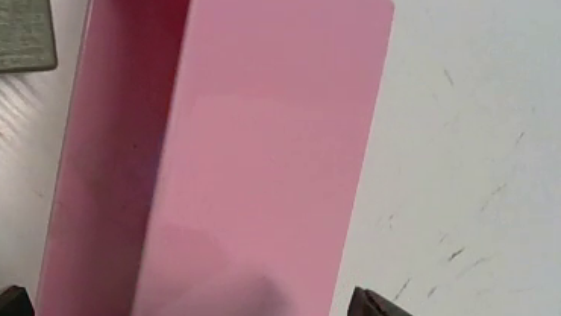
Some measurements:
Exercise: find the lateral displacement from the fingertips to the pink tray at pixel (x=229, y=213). Approximately 1.0cm right.
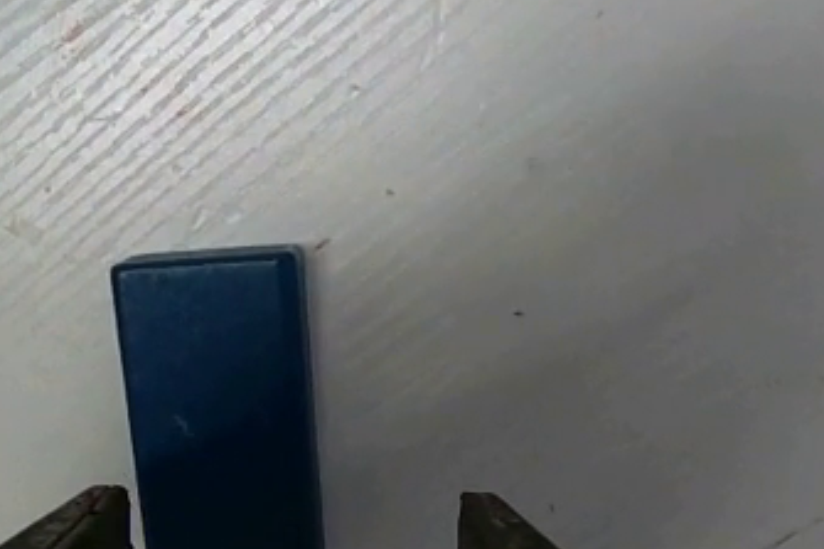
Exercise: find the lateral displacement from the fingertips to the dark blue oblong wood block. Approximately 1.2cm left.
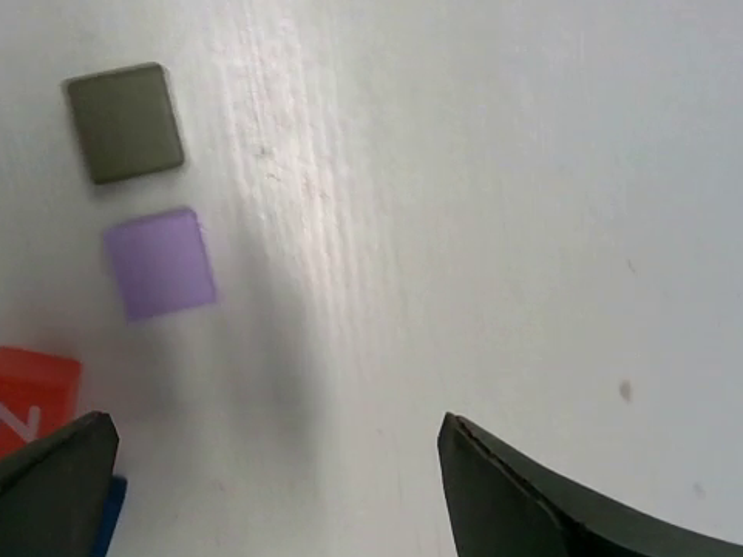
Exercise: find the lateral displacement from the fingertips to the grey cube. Approximately 4.5cm left.
